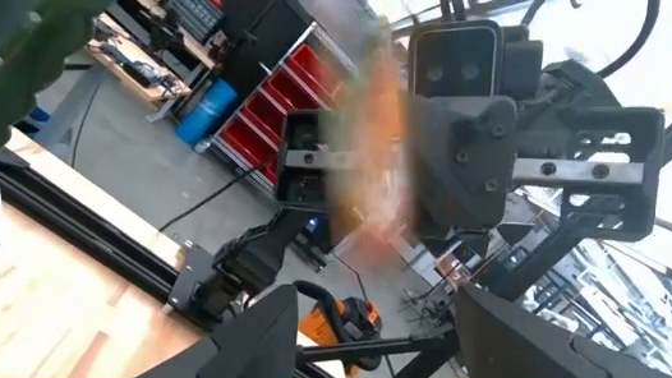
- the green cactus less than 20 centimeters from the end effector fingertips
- no
